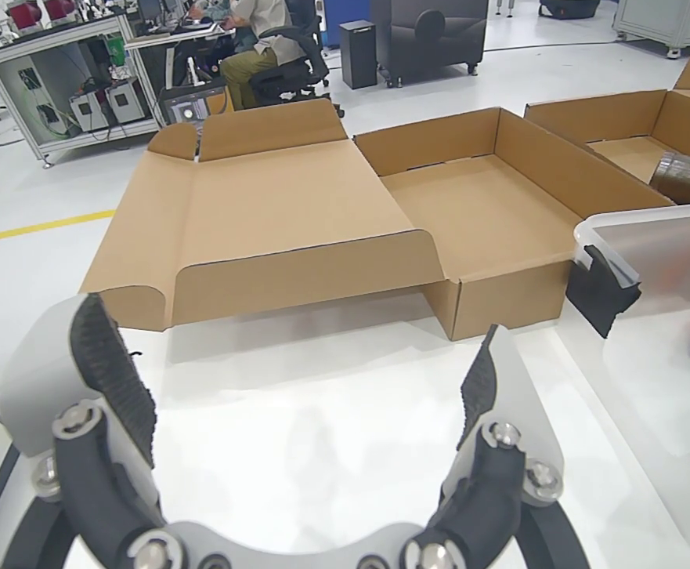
[request] In this photo, does the white bench located at (294, 393) lie less than 20 cm from the point the shot was taken from?
[reply] nope
[request] Can you tell how far the point at (115, 97) is from the camera? In centimeters, please. Leave out the unit.
[reply] 274.4
[request] How far does the point at (670, 342) lie from the point of view of this shot? In centimeters, please. Leave out the unit.
[reply] 31.1
[request] How far away does the point at (332, 481) sit from the point where this was shot? In centimeters, please. Leave out the unit.
[reply] 24.6
[request] Estimate the extra distance from the camera to the point at (562, 67) compared with the point at (57, 277). In centimeters, please. Leave out the unit.
[reply] 159.5
[request] Estimate how far from the lens the point at (535, 31) is. In centimeters, please. Leave out the unit.
[reply] 424.7
[request] Kindly provide the distance between the white bench located at (294, 393) and the point at (332, 481). In centimeters, please. Leave out the unit.
[reply] 7.7
[request] What is the direct line distance between the point at (57, 277) and the point at (562, 67)? In centimeters, please. Leave out the unit.
[reply] 394.4
